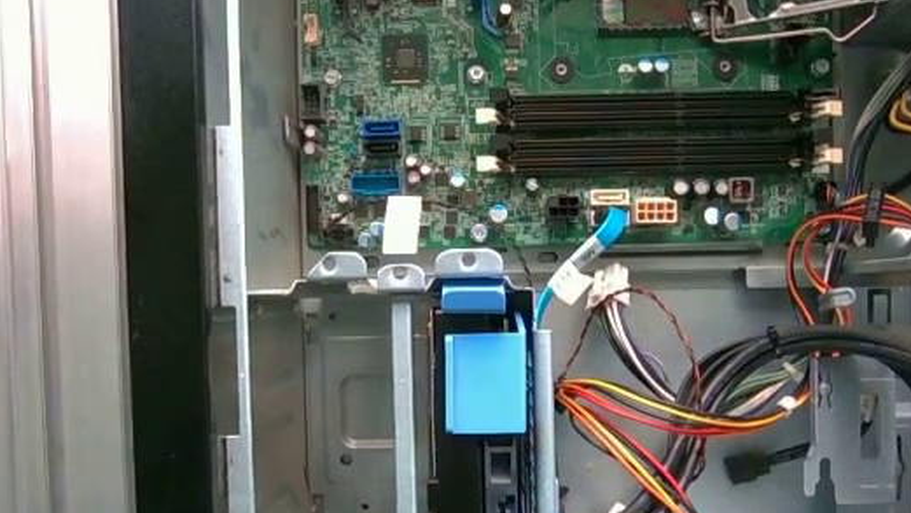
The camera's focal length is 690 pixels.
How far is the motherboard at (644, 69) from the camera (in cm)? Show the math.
Actual span ≈ 24.2 cm
Endpoints: (303, 69), (833, 69)
Span in pixels = 833 - 303 = 530 px
Distance = focal length · actual span / span in pixels = 690 · 24.2 / 530 = 31.5 cm
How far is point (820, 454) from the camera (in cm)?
27.8
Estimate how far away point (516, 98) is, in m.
0.31
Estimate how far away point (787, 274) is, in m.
0.30
